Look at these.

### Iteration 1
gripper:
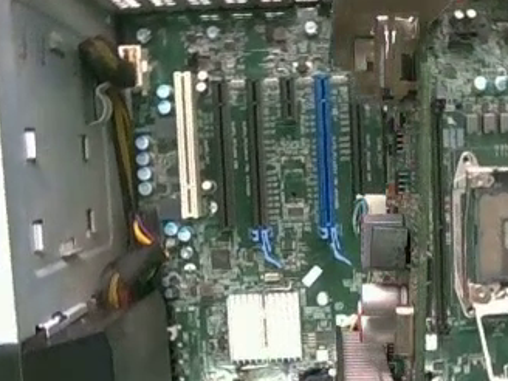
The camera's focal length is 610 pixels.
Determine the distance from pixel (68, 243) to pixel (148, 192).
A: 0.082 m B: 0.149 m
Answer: A
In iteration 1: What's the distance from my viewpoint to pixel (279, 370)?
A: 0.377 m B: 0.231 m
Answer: A

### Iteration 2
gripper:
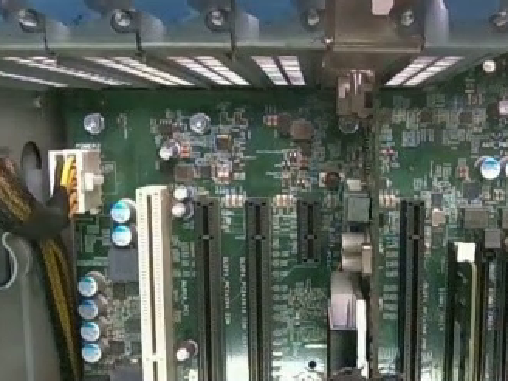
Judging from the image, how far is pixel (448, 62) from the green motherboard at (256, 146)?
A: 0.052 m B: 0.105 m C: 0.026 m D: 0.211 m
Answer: B
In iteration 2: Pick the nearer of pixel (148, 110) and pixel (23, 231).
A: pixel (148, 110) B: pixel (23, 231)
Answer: B
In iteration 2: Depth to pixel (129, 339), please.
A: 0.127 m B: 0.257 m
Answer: B
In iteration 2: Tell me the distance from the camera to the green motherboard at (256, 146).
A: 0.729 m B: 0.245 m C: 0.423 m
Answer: B
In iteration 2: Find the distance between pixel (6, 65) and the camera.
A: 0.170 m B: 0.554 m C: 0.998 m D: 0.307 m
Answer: A
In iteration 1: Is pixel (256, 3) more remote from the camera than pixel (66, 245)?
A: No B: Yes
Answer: B
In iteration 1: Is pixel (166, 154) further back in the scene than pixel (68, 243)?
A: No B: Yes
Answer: B
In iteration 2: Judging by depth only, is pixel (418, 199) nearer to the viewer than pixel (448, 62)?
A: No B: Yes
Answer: A
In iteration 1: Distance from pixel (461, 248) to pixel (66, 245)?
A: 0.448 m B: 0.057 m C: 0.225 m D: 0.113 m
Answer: C
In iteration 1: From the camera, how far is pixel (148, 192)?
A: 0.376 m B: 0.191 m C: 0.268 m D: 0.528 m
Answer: A
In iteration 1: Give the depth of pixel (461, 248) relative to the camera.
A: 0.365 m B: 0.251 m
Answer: A
